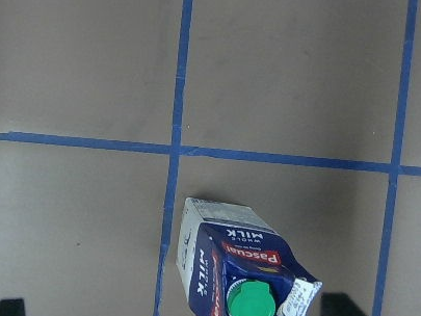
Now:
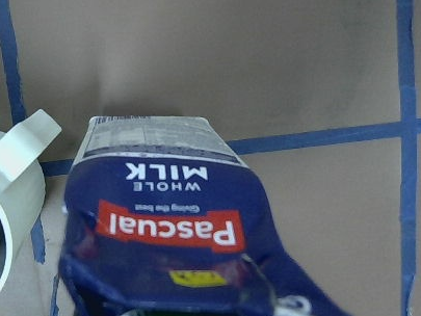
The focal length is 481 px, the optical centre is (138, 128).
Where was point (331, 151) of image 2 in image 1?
[126, 155]
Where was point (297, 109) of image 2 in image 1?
[110, 125]
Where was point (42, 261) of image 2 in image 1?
out of view
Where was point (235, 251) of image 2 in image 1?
moved
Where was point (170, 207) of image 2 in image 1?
moved
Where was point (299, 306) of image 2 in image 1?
moved
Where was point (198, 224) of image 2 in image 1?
moved
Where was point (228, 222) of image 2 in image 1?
moved
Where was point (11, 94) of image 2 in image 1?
out of view
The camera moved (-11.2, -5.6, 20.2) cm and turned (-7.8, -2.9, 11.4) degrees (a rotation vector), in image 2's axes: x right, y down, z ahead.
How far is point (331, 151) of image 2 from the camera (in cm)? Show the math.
In image 1: (126, 155)
Lens distortion: small
With the camera's turn undone = (126, 155) rotated by (7.8, 2.9, -11.4) degrees = (149, 89)
Parallax in x = 149 − 331 = -182 px
Pixels from centre = 149 − 138 = 11 px
Depth = (focal length × move right − pixels from centre × move ahead) ÷ parallax = (481 × (-11.2) − 11 × 20.2) ÷ (-182) = (-5387.2 − 222.2) ÷ (-182) = -5609.4 ÷ (-182) = 30.8 cm
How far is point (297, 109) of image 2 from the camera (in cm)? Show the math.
In image 1: (110, 125)
Lens distortion: small
With the camera's turn undone = (110, 125) rotated by (7.8, 2.9, -11.4) degrees = (128, 63)
Parallax in x = 128 − 297 = -169 px
Pixels from centre = 128 − 138 = -10 px
Depth = (focal length × move right − pixels from centre × move ahead) ÷ parallax = (481 × (-11.2) − (-10) × 20.2) ÷ (-169) = (-5387.2 − (-202)) ÷ (-169) = -5185.2 ÷ (-169) = 30.7 cm
